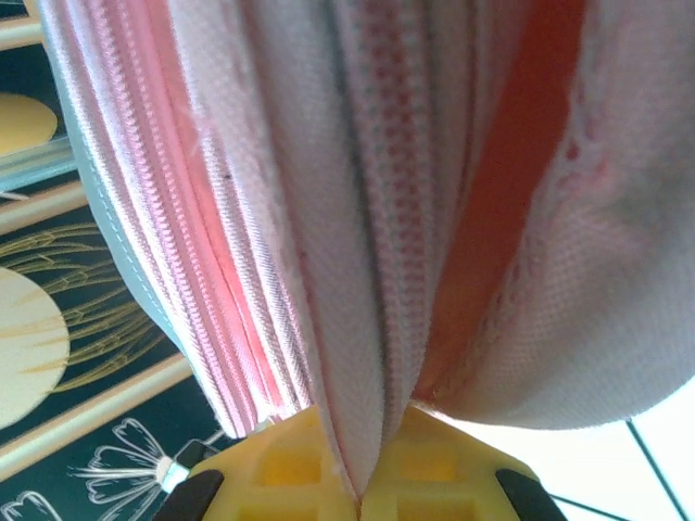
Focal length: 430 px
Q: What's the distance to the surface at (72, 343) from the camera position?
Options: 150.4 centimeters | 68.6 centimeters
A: 68.6 centimeters
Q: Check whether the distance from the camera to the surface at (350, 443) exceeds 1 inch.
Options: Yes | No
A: Yes
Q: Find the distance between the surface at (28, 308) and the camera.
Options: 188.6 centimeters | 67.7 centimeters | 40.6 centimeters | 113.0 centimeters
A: 67.7 centimeters
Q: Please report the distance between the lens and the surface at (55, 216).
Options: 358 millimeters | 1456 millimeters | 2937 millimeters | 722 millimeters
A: 722 millimeters
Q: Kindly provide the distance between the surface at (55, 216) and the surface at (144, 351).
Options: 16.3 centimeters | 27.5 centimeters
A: 27.5 centimeters
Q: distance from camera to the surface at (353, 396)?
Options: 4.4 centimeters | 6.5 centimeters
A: 6.5 centimeters
